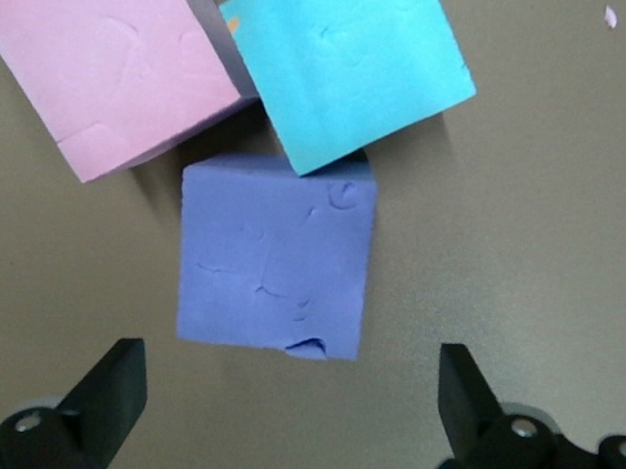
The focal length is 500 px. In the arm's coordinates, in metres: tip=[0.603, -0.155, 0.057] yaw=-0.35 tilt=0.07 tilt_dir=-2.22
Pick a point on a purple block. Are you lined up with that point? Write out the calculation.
Purple block: at (276, 241)
Spot straight below the gripper: (294, 360)
Offset right in the image ~ -0.004 m
Offset up in the image ~ 0.041 m
Image right, in the arm's axes = (cos(yaw), sin(yaw)) = (cos(-0.35), sin(-0.35)) = (0.939, -0.343)
Image up, in the arm's axes = (-sin(yaw), cos(yaw)) = (0.343, 0.939)
Move = offset right * image right + offset up * image up = -0.004 * (0.939, -0.343) + 0.041 * (0.343, 0.939) = (0.010, 0.040) m
New position = tip + move = (0.603, -0.155) + (0.010, 0.040) = (0.613, -0.115) m
Distance to move = sqrt(0.010**2 + 0.040**2) = 0.041 m
Lined up (within 0.02 m)? 0.041 >= 0.02, so no
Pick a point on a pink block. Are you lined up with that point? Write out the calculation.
Pink block: at (112, 38)
Spot straight below the gripper: (294, 360)
Offset right in the image ~ -0.053 m
Offset up in the image ~ 0.107 m
Image right, in the arm's axes = (cos(yaw), sin(yaw)) = (cos(-0.35), sin(-0.35)) = (0.939, -0.343)
Image up, in the arm's axes = (-sin(yaw), cos(yaw)) = (0.343, 0.939)
Move = offset right * image right + offset up * image up = -0.053 * (0.939, -0.343) + 0.107 * (0.343, 0.939) = (-0.013, 0.119) m
New position = tip + move = (0.603, -0.155) + (-0.013, 0.119) = (0.590, -0.036) m
Distance to move = sqrt((-0.013)**2 + 0.119**2) = 0.120 m
Lined up (within 0.02 m)? 0.120 >= 0.02, so no
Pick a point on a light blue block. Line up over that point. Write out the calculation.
Light blue block: at (348, 45)
Spot straight below the gripper: (294, 360)
Offset right in the image ~ 0.020 m
Offset up in the image ~ 0.103 m
Image right, in the arm's axes = (cos(yaw), sin(yaw)) = (cos(-0.35), sin(-0.35)) = (0.939, -0.343)
Image up, in the arm's axes = (-sin(yaw), cos(yaw)) = (0.343, 0.939)
Move = offset right * image right + offset up * image up = 0.020 * (0.939, -0.343) + 0.103 * (0.343, 0.939) = (0.054, 0.090) m
New position = tip + move = (0.603, -0.155) + (0.054, 0.090) = (0.657, -0.065) m
Distance to move = sqrt(0.054**2 + 0.090**2) = 0.105 m
Lined up before moving (within 0.02 m)? 0.105 >= 0.02, so no
